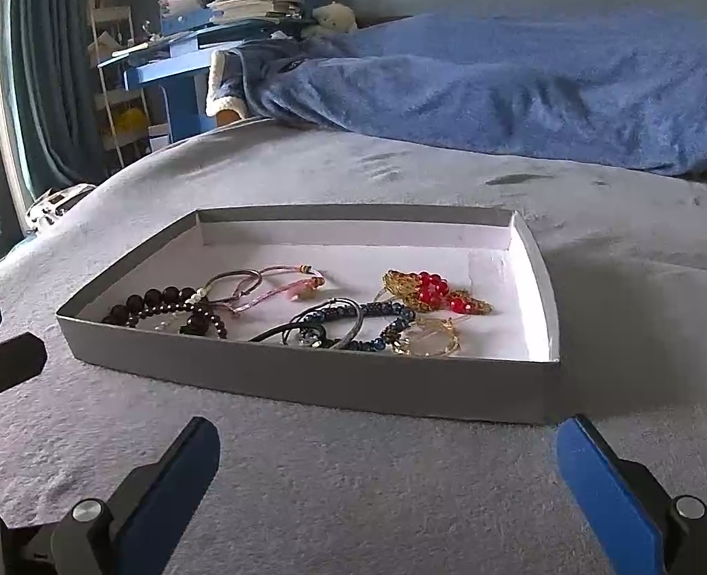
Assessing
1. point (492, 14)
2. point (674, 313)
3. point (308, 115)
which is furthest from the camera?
point (492, 14)

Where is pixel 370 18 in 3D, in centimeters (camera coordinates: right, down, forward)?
(4.9, -108.9, 145.9)

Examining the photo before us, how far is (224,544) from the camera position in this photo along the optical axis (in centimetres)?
13.4

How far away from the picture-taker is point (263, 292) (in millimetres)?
302

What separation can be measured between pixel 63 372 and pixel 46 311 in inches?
4.47

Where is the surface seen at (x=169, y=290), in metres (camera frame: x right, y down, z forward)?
(-0.137, 0.001, 0.293)

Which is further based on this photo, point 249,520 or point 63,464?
point 63,464

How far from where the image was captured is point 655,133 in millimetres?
621

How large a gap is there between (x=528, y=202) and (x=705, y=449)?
14.02 inches

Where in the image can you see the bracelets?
[349, 323]

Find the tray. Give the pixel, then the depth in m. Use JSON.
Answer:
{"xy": [322, 378], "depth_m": 0.186}

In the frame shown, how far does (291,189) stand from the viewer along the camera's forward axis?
0.526 meters

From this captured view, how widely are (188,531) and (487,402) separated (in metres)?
0.138

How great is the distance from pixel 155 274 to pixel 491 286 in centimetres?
26.6

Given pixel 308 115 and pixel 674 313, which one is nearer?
pixel 674 313

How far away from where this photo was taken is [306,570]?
12.5cm

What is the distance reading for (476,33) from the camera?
0.911 metres

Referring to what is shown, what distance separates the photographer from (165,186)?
59.2 centimetres

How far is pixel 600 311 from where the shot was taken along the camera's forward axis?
24.9cm
